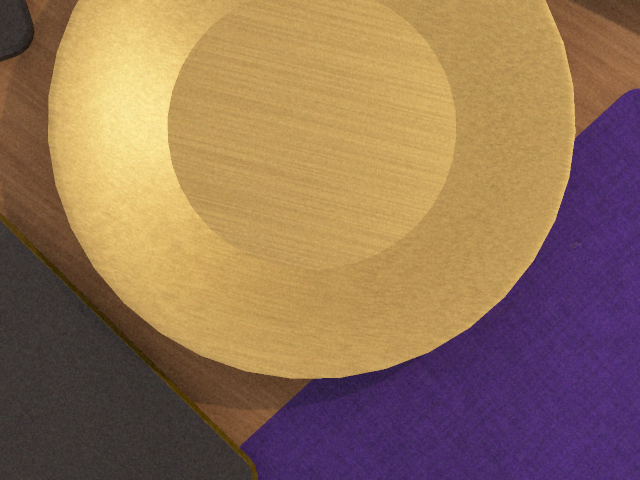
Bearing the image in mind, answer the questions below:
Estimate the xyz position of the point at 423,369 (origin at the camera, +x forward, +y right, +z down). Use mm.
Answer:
(516, 40, 51)

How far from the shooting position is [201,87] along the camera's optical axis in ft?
1.727

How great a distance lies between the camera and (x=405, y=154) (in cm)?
52.3

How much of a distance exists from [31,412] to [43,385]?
1.1cm

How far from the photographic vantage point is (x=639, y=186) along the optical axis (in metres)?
0.525

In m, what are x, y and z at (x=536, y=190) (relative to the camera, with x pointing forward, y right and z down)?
(0.504, 0.083, -0.019)

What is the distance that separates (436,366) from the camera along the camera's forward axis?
516 millimetres

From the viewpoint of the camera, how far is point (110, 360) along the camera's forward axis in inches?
20.00

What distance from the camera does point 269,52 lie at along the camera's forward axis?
528 millimetres

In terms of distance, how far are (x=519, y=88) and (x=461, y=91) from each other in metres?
0.024

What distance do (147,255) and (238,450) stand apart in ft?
0.270

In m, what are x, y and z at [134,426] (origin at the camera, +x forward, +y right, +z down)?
(0.505, -0.071, 0.071)

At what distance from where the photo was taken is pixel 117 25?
0.516 meters

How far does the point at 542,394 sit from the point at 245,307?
0.396ft

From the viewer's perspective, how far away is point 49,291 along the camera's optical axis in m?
0.511

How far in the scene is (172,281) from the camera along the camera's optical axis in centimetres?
50.4

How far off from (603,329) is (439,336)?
2.81 inches

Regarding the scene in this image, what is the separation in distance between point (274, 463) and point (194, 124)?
137 mm
